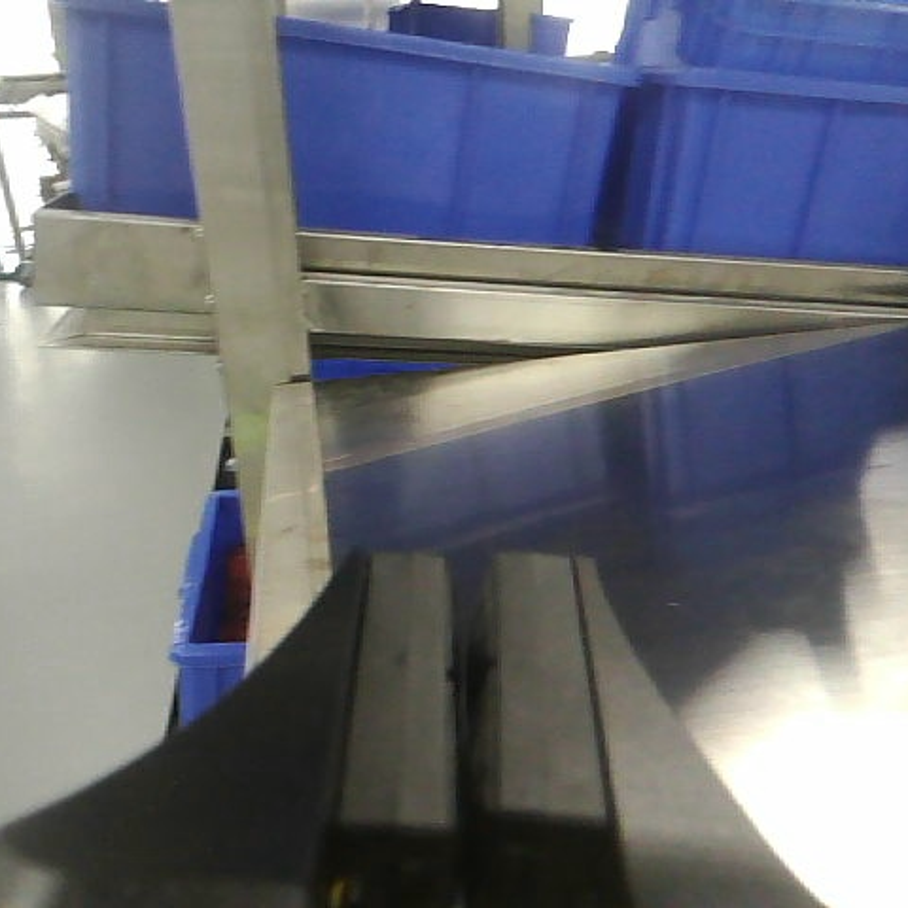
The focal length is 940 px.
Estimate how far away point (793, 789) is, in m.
0.29
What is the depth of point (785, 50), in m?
0.74
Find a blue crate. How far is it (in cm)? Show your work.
Location: (750, 161)
Endpoints: (794, 257), (806, 80)
Span in the image = √((806 - 794)² + (257 - 80)²) = 177 px
Real span ≈ 14.2 cm
Depth = focal length × real span / span in the image = 940 × 14.2 / 177 = 75.4 cm
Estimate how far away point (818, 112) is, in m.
0.76
